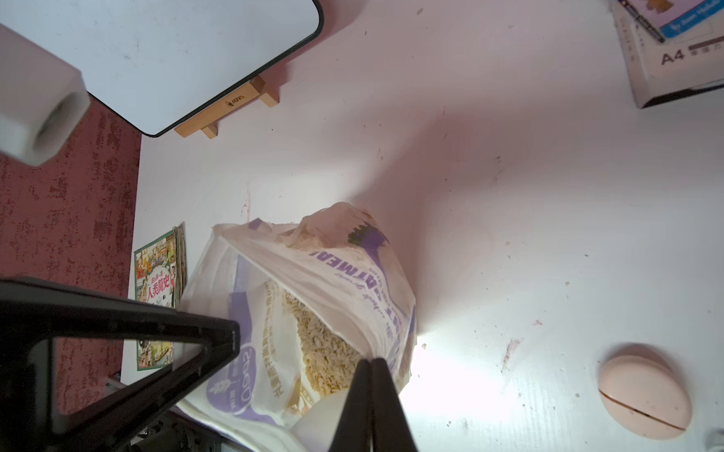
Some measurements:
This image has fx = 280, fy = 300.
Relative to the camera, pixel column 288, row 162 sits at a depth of 41.4 centimeters.
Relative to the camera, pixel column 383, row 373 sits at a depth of 8.5 centimeters.
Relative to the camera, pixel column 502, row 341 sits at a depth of 25.7 centimeters.
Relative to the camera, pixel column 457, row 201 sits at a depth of 28.7 centimeters.
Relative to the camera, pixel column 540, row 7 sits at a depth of 26.0 centimeters.
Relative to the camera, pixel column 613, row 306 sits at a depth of 22.0 centimeters.
